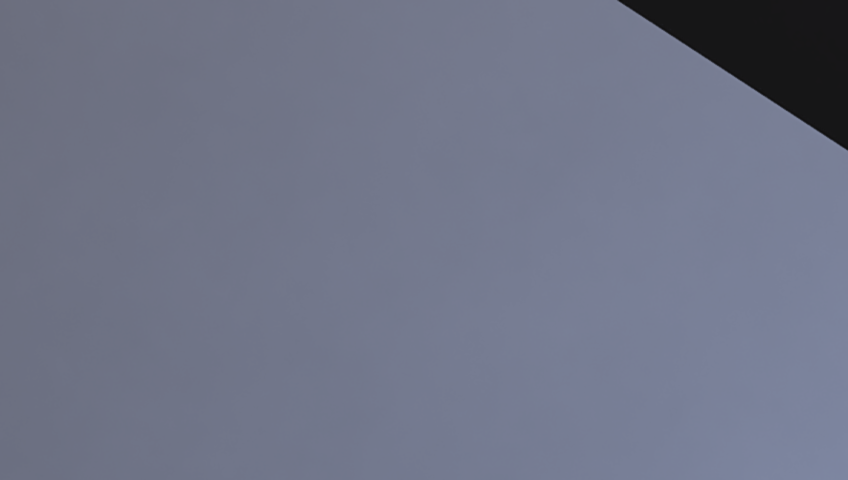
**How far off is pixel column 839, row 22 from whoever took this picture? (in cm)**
33.4 centimetres

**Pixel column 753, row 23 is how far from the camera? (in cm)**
34.2 centimetres

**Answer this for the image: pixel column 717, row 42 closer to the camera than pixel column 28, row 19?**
Yes

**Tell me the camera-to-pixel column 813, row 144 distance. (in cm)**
99.6 centimetres

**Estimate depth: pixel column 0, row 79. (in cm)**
100.4 centimetres

